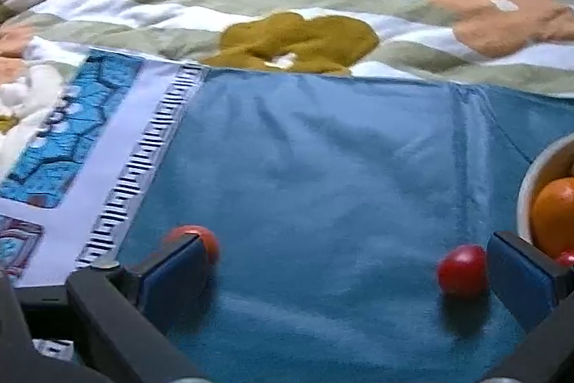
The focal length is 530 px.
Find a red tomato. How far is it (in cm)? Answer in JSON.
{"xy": [462, 277], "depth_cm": 28.6}
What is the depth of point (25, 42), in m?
0.856
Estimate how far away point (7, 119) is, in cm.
70.4
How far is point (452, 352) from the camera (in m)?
0.270
